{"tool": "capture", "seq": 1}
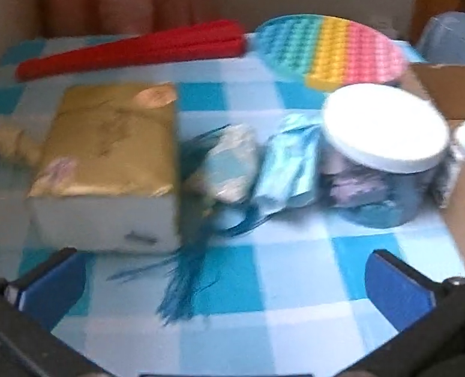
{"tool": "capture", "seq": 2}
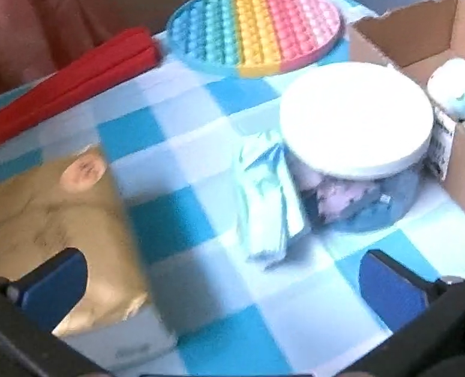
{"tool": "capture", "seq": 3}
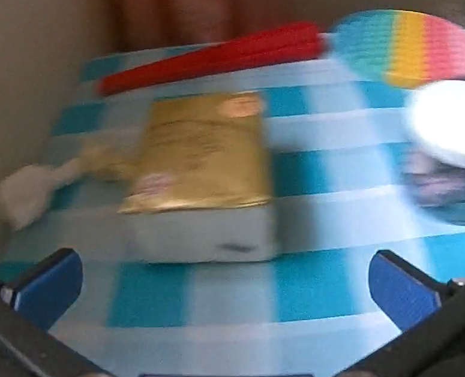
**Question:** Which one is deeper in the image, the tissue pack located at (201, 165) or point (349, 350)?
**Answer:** tissue pack located at (201, 165)

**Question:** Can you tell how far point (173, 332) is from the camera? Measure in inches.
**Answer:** 11

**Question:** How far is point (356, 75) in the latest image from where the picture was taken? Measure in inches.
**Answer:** 19

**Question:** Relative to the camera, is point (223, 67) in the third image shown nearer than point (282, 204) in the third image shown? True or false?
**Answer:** False

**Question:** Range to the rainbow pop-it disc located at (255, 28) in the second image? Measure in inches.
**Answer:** 19

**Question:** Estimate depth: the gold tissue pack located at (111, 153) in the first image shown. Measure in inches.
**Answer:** 11

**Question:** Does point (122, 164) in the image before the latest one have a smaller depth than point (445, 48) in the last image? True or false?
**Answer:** True

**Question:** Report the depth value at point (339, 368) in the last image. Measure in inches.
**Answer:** 10

